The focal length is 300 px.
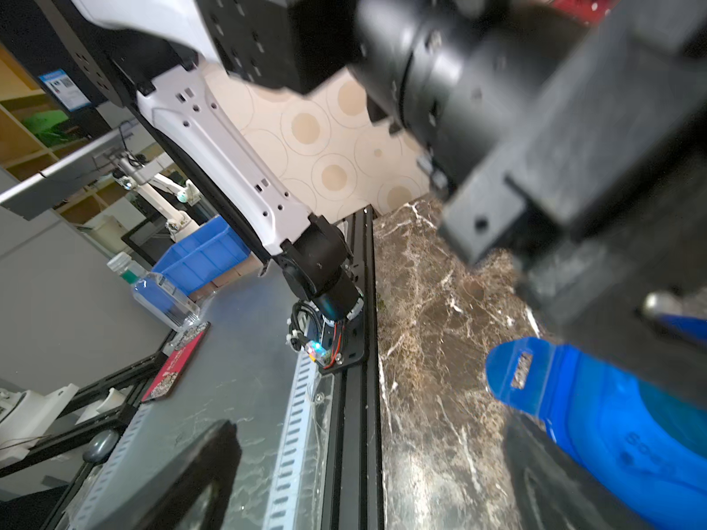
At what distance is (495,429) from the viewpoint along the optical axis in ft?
0.821

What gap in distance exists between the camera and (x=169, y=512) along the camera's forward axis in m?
0.067

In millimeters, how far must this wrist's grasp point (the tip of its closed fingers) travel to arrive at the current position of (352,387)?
281

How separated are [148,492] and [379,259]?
472 mm

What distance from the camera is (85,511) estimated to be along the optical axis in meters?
0.460

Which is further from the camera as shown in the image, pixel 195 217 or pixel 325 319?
pixel 195 217

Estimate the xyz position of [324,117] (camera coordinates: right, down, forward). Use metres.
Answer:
(-0.056, -0.280, 0.608)

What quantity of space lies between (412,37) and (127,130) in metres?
0.833

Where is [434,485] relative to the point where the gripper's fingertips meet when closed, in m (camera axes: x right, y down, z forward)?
(0.063, 0.123, 0.152)

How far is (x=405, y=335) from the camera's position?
37.7 cm

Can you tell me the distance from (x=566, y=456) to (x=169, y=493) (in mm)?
93

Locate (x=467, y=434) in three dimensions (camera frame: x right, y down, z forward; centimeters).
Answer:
(10.3, 14.2, 26.0)

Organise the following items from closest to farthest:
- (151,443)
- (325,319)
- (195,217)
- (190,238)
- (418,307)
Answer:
(418,307) → (325,319) → (151,443) → (190,238) → (195,217)

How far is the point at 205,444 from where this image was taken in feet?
0.266

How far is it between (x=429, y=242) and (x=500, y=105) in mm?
411

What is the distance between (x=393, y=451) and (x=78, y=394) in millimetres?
831

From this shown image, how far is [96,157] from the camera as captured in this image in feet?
2.262

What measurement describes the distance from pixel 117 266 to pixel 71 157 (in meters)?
0.233

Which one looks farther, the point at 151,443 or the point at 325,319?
the point at 151,443

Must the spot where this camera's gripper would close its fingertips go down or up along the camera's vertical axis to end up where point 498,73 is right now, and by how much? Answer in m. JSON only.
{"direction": "up", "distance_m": 0.102}

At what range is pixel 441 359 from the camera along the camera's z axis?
325mm

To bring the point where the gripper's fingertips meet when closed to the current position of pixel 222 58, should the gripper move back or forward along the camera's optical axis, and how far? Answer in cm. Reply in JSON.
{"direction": "forward", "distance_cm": 5.7}

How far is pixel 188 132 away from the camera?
1.011 feet

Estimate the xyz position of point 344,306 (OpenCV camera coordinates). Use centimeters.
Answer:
(-1.1, 5.6, 42.9)

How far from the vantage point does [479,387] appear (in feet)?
0.927

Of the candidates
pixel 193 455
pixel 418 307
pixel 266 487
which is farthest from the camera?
pixel 418 307

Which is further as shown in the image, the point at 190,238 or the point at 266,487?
the point at 190,238
